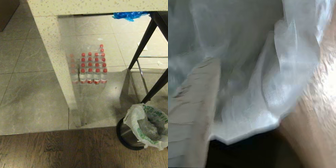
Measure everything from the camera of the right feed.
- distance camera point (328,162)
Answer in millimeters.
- ~671 mm
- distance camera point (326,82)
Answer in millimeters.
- ~501 mm
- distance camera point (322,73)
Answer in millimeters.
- ~489 mm
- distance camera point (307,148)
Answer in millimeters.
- ~655 mm
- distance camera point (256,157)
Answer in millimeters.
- ~507 mm
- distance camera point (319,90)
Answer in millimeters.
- ~519 mm
